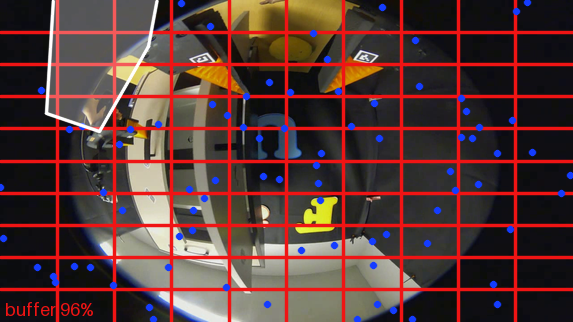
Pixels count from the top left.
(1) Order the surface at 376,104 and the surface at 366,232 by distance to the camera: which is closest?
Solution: The closer one is the surface at 376,104.
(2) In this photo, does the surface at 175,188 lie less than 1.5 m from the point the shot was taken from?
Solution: yes
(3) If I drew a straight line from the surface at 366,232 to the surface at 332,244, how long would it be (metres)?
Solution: I'd say 0.290 m.
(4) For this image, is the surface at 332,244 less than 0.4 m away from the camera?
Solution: no
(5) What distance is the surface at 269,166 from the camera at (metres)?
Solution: Its depth is about 0.808 m.
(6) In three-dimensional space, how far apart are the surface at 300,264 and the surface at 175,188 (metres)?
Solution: It comes to 1.174 m.
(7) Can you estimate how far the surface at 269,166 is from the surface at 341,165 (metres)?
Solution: About 0.435 m apart.
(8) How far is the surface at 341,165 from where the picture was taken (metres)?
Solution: 0.834 m, roughly.
